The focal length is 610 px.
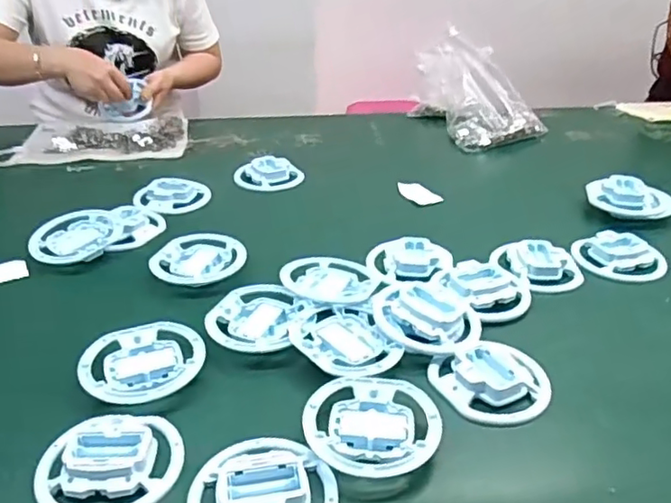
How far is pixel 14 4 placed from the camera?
1263mm

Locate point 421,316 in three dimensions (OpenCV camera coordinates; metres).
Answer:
(0.083, 0.063, 0.596)

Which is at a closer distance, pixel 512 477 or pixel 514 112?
pixel 512 477

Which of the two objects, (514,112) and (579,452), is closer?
(579,452)

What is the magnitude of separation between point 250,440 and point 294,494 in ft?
0.229

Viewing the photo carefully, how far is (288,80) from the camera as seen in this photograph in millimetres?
2247

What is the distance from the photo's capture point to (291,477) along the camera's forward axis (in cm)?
44.3

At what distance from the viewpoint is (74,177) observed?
1029 millimetres

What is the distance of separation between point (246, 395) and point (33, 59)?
35.59 inches

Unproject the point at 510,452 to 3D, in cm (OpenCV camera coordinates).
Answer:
(14.2, 16.2, 49.8)

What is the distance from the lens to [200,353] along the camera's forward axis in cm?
56.8

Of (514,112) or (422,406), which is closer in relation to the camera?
(422,406)

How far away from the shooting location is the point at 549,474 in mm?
479

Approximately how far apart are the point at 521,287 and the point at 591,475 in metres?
0.253

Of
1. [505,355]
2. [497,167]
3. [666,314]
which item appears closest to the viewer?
[505,355]

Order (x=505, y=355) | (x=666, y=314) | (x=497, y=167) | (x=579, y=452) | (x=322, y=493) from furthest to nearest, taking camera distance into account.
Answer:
(x=497, y=167) > (x=666, y=314) > (x=505, y=355) > (x=579, y=452) > (x=322, y=493)

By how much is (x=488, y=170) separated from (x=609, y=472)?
66.0cm

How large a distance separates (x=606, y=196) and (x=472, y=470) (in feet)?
1.766

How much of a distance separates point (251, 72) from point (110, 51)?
905 millimetres

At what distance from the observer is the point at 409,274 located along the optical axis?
28.31 inches

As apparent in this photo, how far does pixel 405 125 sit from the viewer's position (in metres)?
1.238

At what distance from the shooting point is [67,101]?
143.5 cm

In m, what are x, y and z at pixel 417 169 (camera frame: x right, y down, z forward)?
(0.140, -0.141, 1.053)
